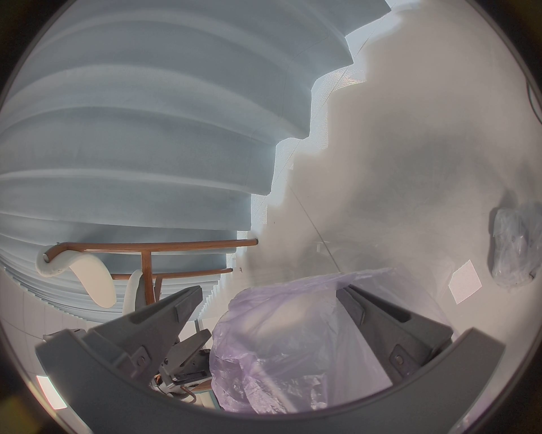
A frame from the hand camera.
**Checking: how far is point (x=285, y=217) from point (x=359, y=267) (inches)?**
9.9

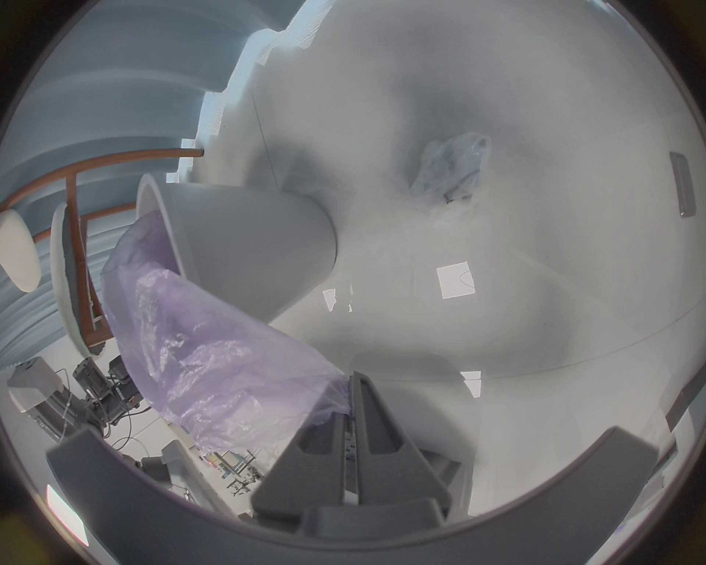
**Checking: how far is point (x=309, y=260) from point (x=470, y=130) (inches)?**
10.8

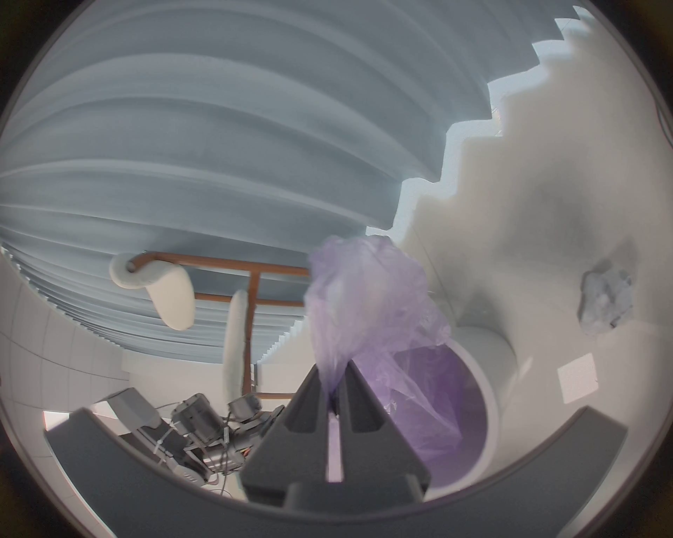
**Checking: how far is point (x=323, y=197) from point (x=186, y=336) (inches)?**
73.5

